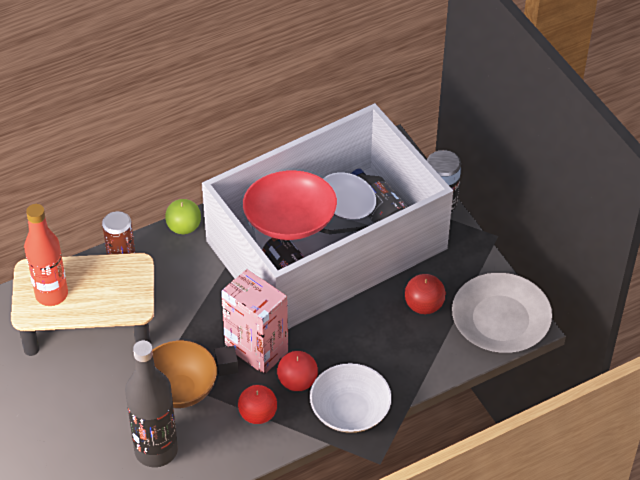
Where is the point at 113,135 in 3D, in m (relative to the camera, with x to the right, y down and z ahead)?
(-0.541, -0.274, 4.399)

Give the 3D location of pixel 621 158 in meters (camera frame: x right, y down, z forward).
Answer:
(0.511, -0.138, 2.850)

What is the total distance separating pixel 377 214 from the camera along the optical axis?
10.457 ft

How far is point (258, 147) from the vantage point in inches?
172.22

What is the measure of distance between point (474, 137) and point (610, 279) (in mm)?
464

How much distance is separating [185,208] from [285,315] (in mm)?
356

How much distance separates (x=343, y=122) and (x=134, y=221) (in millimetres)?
1165

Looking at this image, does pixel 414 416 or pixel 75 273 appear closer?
pixel 75 273

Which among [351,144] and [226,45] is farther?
[226,45]

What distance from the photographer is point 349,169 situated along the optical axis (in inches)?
129.85

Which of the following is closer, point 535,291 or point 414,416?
point 535,291

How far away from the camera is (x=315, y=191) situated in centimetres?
313.7

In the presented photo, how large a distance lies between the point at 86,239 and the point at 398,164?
1219 millimetres

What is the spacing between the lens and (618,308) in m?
3.084

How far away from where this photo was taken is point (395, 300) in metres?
3.129

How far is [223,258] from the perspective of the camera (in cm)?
316.9

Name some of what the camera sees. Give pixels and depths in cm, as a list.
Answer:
- plate (502, 312): 310.8 cm
- can (118, 233): 306.1 cm

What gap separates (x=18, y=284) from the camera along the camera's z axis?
3.040m
